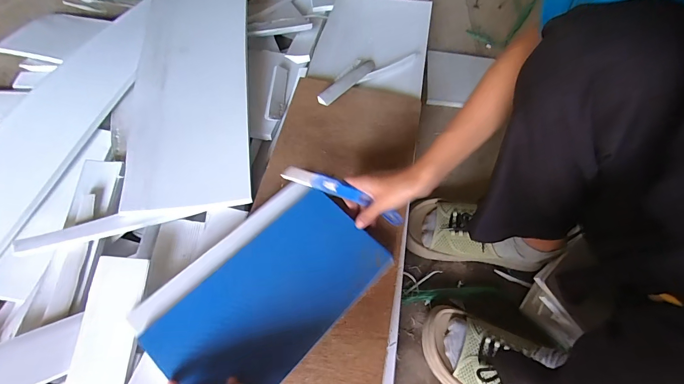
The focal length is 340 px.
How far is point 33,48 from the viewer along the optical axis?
693mm

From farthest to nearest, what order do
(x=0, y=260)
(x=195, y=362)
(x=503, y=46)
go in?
(x=503, y=46)
(x=0, y=260)
(x=195, y=362)

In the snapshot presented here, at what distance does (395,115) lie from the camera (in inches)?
23.97

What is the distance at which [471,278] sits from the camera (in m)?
0.56

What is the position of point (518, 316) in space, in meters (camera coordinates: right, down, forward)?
(0.276, 0.194, 0.536)

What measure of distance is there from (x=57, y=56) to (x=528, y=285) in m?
0.98

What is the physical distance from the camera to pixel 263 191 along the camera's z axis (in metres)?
0.52

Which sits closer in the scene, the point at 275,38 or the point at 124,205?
the point at 124,205

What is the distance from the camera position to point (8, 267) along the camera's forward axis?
19.10 inches

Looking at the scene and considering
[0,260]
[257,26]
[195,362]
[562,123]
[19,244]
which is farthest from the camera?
[257,26]

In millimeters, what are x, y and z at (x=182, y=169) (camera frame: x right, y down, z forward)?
(-262, -37, 566)

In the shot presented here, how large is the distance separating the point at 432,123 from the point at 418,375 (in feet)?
1.54

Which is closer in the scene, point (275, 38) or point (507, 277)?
point (507, 277)

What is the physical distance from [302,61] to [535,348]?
2.031ft

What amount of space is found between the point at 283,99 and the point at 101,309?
1.399ft

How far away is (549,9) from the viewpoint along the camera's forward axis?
313mm

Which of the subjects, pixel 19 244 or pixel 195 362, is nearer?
pixel 195 362

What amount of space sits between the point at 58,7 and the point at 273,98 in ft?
2.10

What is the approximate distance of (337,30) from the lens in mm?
738

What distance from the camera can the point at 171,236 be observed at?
0.50 metres

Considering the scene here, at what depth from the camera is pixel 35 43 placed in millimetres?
701

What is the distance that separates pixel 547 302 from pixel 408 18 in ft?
2.02

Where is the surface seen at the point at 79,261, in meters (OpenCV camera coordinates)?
(-0.358, 0.095, 0.470)
